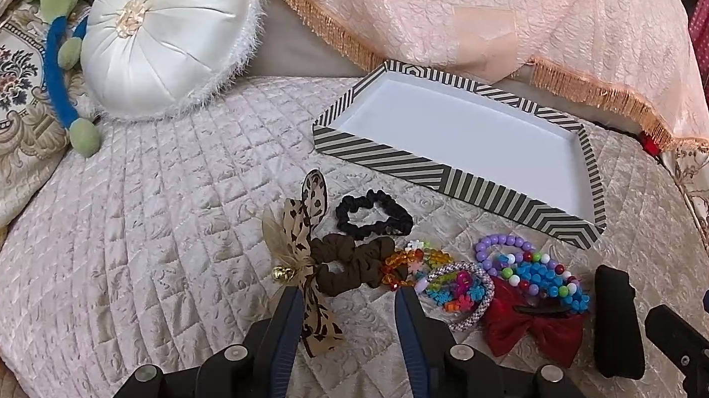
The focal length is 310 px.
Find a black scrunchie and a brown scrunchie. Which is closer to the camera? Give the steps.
Black scrunchie: at (401, 221), depth ≈ 27.1 cm
Brown scrunchie: at (362, 260), depth ≈ 22.6 cm
Compare the depths: 22.6 < 27.1
Closer to the camera: brown scrunchie
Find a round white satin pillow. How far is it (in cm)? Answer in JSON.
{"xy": [173, 18], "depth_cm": 33.8}
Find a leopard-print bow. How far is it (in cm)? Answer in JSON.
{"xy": [287, 239], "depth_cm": 24.0}
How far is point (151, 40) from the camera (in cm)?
34.6
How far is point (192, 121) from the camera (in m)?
0.412
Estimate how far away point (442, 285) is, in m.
0.218
